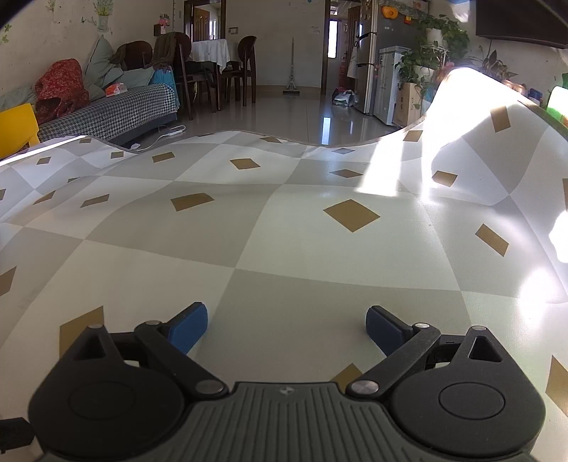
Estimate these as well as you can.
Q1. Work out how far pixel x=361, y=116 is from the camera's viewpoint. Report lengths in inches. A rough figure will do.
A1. approximately 95 in

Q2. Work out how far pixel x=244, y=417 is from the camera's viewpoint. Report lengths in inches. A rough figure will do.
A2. approximately 2 in

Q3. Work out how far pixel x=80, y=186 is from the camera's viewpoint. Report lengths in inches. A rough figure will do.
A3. approximately 14 in

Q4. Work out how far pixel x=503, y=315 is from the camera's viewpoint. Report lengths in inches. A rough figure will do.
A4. approximately 6 in

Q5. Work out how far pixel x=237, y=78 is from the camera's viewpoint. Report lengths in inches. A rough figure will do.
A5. approximately 99 in

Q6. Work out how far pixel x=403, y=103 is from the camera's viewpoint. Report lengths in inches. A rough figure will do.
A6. approximately 64 in

